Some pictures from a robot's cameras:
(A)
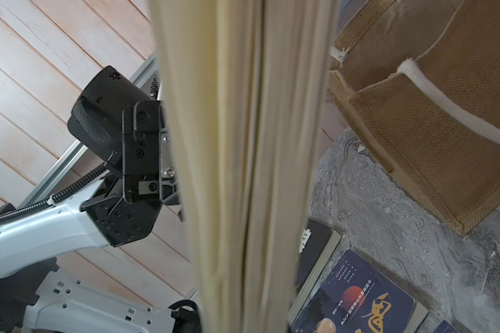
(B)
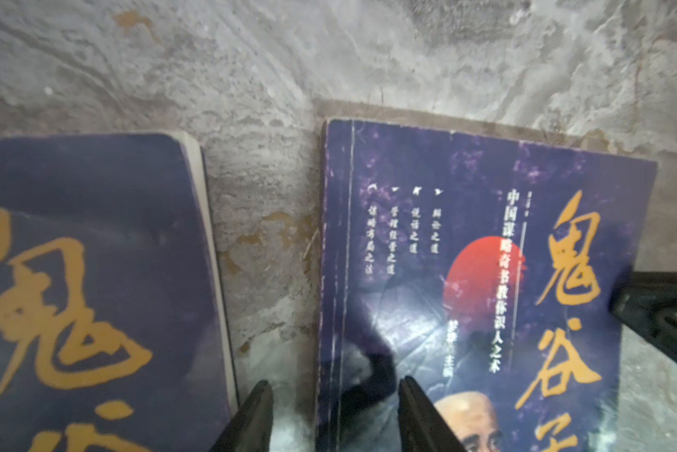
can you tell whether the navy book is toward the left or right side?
right
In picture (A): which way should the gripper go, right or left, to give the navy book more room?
left
